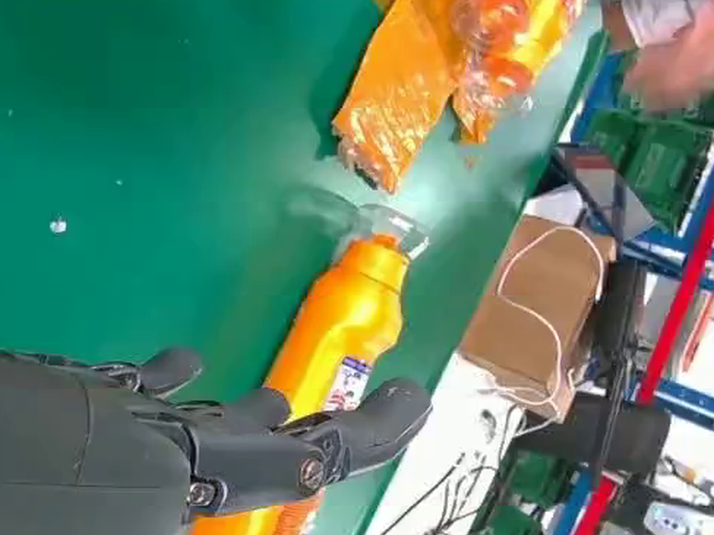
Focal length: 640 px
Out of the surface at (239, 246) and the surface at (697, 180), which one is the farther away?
The surface at (697, 180)
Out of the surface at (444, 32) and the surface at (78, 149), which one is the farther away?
The surface at (444, 32)
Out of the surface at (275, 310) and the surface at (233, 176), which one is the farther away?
The surface at (275, 310)
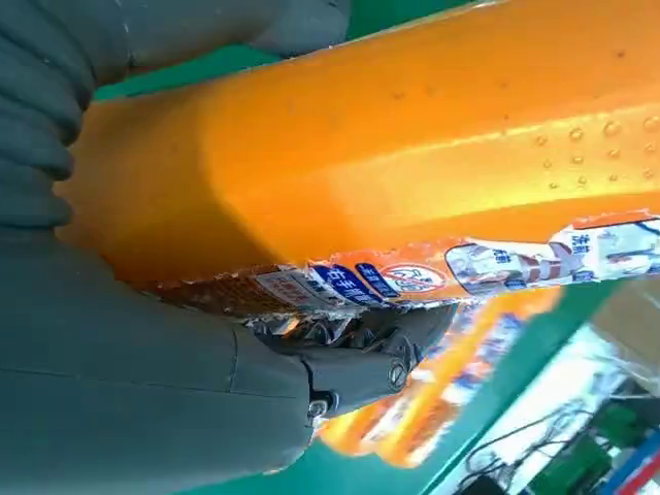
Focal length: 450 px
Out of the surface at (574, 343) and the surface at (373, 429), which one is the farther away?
The surface at (574, 343)
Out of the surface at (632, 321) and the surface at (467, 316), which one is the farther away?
The surface at (632, 321)
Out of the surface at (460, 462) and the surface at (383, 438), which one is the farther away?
The surface at (460, 462)
